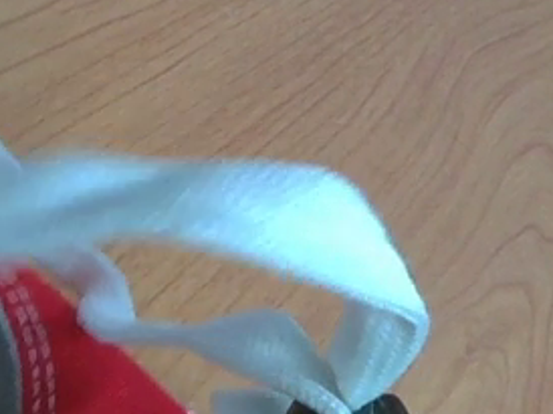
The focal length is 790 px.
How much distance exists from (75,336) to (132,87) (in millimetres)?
108

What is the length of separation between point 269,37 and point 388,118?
51mm

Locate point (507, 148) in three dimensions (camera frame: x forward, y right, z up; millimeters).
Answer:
(303, 91, 23)

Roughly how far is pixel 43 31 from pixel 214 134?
0.058 meters

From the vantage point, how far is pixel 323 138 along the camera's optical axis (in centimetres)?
26.2

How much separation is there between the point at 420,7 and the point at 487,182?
3.10 inches

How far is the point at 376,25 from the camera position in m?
0.297

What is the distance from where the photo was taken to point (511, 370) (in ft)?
0.851

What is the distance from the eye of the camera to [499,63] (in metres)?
0.323

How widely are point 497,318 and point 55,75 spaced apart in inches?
6.35

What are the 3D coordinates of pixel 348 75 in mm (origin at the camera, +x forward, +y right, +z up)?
(279, 26, 47)

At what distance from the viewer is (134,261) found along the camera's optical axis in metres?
0.215

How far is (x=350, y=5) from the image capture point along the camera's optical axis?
0.968ft

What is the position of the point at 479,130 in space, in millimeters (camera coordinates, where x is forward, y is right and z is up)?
(300, 79, 30)

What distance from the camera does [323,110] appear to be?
0.267 m

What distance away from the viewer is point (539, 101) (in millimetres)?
325

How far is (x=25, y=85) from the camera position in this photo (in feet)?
0.727
